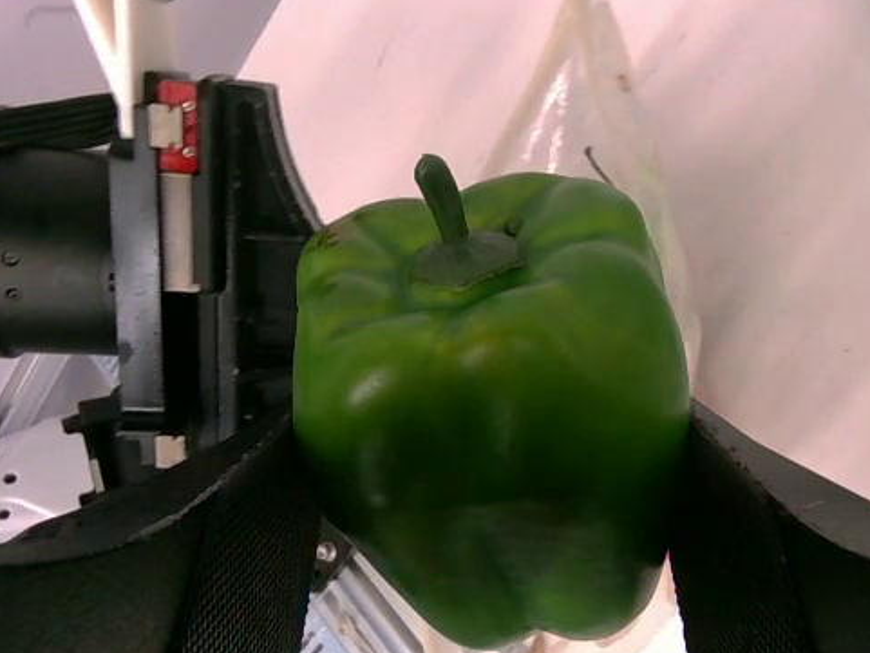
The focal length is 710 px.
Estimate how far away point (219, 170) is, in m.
0.182
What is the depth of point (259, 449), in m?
0.104
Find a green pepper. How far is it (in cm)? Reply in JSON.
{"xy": [491, 373], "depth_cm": 10.0}
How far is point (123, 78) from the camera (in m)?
0.168
